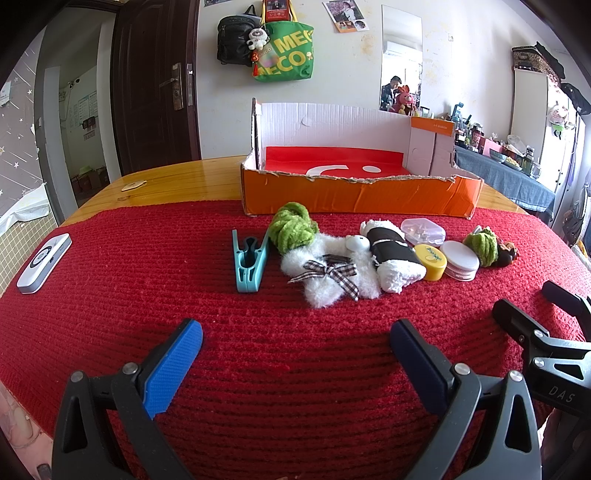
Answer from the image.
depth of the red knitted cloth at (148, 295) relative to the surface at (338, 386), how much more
The extra depth of the red knitted cloth at (148, 295) over the surface at (338, 386) is 3.9 centimetres.
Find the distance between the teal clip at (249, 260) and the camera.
The depth of the teal clip at (249, 260) is 14.7 centimetres.
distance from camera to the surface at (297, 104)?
The camera sees the surface at (297, 104) at a depth of 31.5 centimetres.
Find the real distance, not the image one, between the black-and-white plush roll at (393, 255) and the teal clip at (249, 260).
From the black-and-white plush roll at (393, 255) to the teal clip at (249, 260) it is 9.2 centimetres.
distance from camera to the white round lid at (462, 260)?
Measured from the camera, the white round lid at (462, 260) is 14.1 centimetres away.
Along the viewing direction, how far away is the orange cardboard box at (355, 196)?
In camera coordinates, the orange cardboard box at (355, 196) has a depth of 19.4 centimetres.
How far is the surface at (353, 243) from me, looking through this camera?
The distance from the camera to the surface at (353, 243) is 14.5 centimetres.
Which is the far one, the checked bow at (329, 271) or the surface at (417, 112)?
Given the checked bow at (329, 271) and the surface at (417, 112), the farther one from the lens is the surface at (417, 112).
